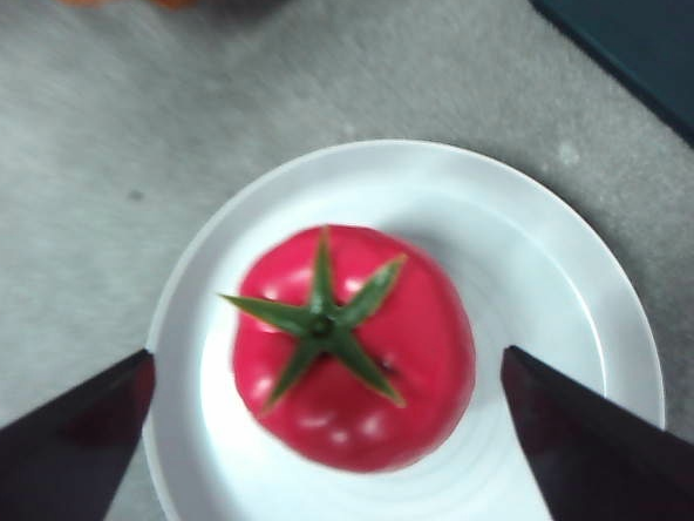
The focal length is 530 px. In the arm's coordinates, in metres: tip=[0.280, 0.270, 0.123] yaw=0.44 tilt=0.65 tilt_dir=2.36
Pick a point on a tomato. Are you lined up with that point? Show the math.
Tomato: pixel (351, 346)
Where the gripper would land if lowered straight down: (357, 365)
Error right in the image ≈ -0.002 m
Error up in the image ≈ 0.005 m
Image right, in the arm's axes = (cos(yaw), sin(yaw)) = (cos(0.44), sin(0.44)) = (0.905, 0.426)
Image up, in the arm's axes = (-sin(yaw), cos(yaw)) = (-0.426, 0.905)
Move = error right × image right + error up × image up = -0.002 × (0.905, 0.426) + 0.005 × (-0.426, 0.905) = (-0.004, 0.004) m
Goal = tip + move = (0.280, 0.270) + (-0.004, 0.004) = (0.276, 0.274) m
Length of the move = √((-0.004)² + 0.004²) = 0.006 m
Lined up (within 0.02 m)? 0.006 < 0.02, so yes
